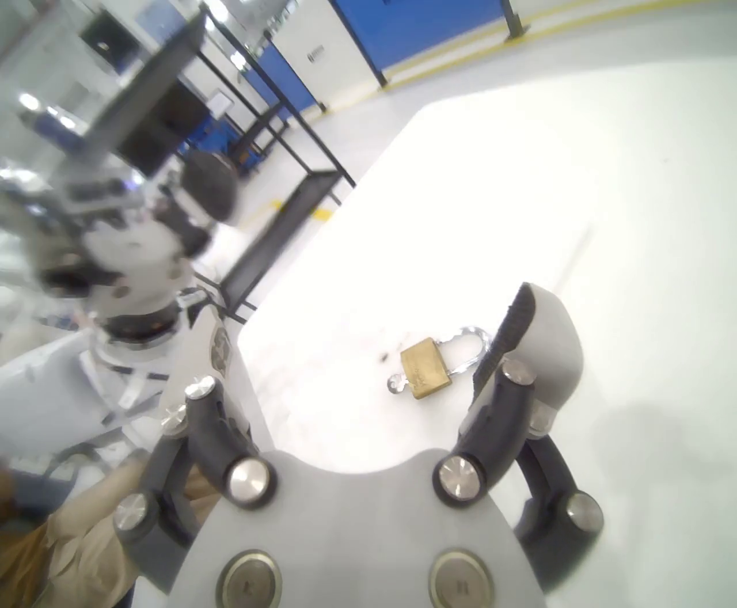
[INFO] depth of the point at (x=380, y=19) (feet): 7.5
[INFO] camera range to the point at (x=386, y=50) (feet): 8.3
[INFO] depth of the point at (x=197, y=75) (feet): 11.8
